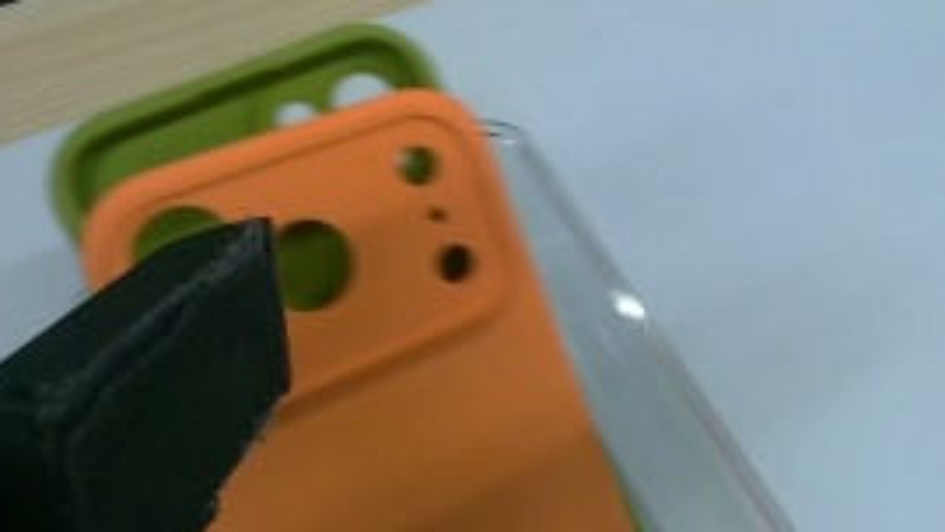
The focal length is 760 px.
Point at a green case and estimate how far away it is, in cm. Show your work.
Location: (358, 61)
Edges: (52, 192), (407, 42)
Span in pixels = √((407 - 52)² + (192 - 42)²) = 385 px
True span ≈ 7.6 cm
Depth = focal length × true span / span in pixels = 760 × 7.6 / 385 = 15.0 cm
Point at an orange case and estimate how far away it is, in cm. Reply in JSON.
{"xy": [421, 495], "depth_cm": 15.0}
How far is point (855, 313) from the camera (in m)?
0.24
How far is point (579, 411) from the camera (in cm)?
16.3
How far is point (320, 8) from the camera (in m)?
0.34
